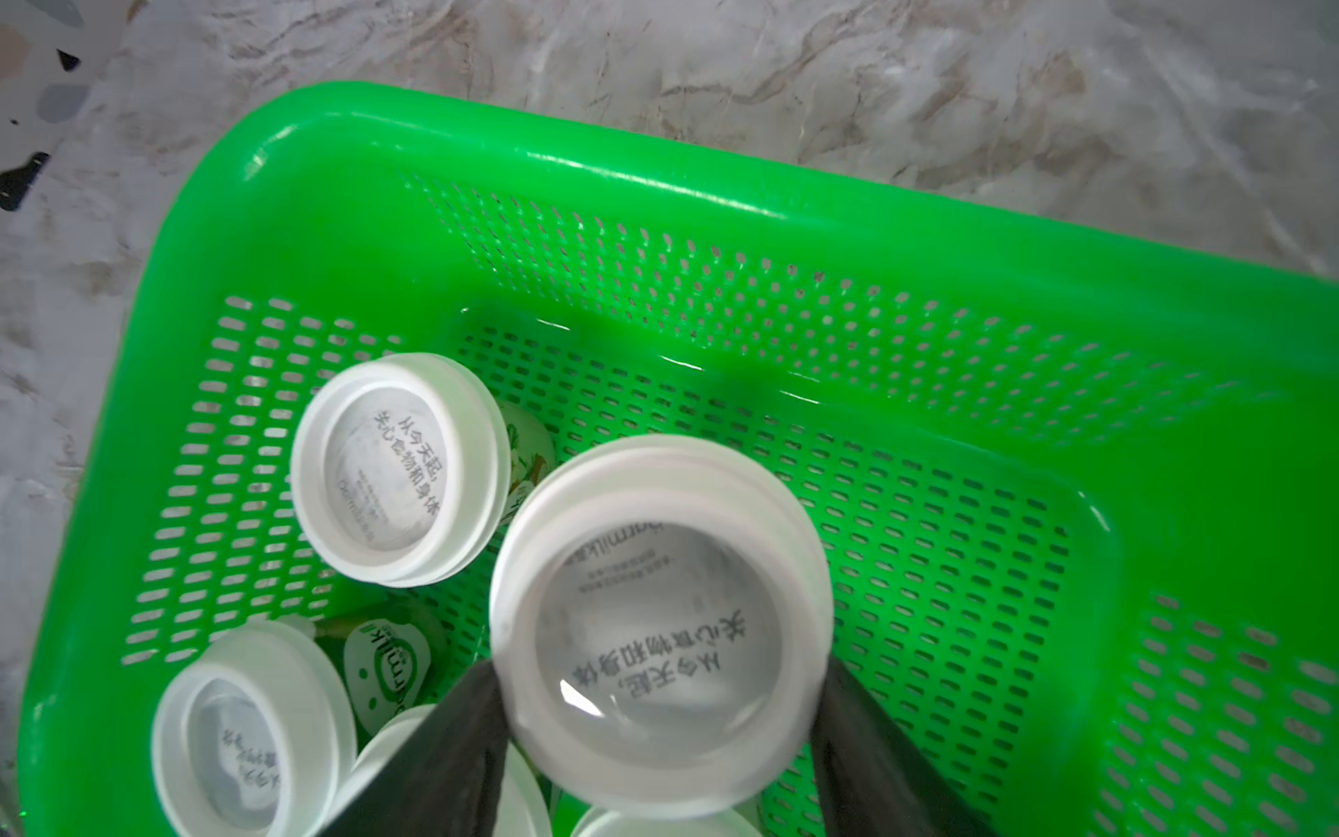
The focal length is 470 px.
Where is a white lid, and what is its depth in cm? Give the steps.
Position in the image: (253, 748)
Edge pixels: (152, 729), (354, 729)
Span in pixels = 354 - 152 = 202 px
Real span ~ 7.0 cm
Depth = focal length * real span / span in pixels = 470 * 7.0 / 202 = 16.3 cm
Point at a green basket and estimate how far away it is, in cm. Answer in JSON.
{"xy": [1039, 408], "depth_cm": 14.7}
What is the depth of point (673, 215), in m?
0.124
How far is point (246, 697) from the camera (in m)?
0.158
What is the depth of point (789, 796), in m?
0.190
